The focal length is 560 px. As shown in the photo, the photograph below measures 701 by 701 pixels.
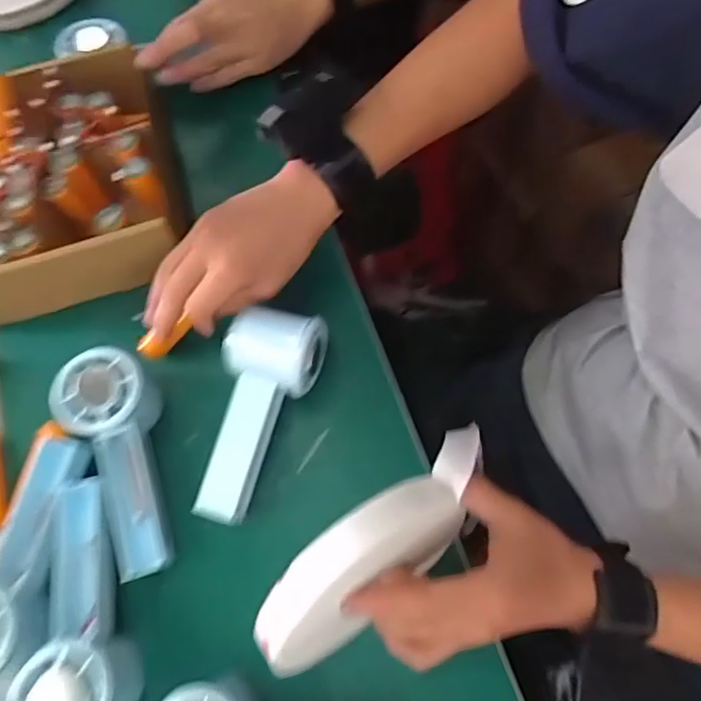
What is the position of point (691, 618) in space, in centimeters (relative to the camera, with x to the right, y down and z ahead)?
(19.9, 15.6, 32.5)

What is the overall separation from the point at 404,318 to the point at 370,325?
81.2 cm

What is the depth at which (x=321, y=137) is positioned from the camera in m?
0.38

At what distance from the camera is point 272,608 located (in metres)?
0.27

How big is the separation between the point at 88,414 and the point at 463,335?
3.165 ft

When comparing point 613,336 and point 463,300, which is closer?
point 613,336

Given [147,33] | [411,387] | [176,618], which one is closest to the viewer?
[176,618]

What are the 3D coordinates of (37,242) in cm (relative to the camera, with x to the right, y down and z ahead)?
(-22.8, -7.9, 40.6)

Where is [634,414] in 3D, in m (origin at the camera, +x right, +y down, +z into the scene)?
(0.207, 0.046, 0.406)

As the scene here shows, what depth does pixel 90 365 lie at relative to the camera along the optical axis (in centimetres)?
38.2

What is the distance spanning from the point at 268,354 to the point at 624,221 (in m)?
0.57

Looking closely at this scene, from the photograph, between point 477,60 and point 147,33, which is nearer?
point 477,60

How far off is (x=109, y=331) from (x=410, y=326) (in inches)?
33.74

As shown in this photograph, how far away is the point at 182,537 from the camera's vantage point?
1.299 feet

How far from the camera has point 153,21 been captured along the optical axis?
2.165ft

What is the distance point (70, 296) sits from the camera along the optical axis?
45.3 cm

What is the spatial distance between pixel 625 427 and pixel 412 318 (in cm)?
85.9

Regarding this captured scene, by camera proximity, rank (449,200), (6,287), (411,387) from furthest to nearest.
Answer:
(411,387) → (449,200) → (6,287)

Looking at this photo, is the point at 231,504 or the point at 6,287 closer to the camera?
the point at 231,504

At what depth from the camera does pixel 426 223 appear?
1129 millimetres

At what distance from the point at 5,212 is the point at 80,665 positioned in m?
0.32

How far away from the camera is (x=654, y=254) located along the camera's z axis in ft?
1.14

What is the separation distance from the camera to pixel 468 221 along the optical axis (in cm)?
112.4
